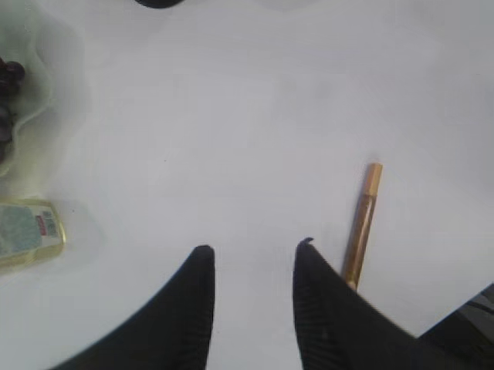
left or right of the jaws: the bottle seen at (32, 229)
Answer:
Left
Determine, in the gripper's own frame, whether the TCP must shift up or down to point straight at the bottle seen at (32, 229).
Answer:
Down
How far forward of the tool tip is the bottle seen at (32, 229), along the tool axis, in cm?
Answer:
17 centimetres
